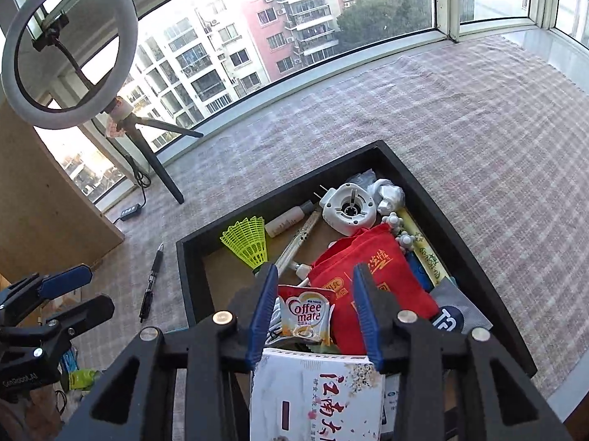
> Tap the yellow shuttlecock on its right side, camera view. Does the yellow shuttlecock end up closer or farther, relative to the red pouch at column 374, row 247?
Farther.
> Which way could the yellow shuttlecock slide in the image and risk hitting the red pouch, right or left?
Right.
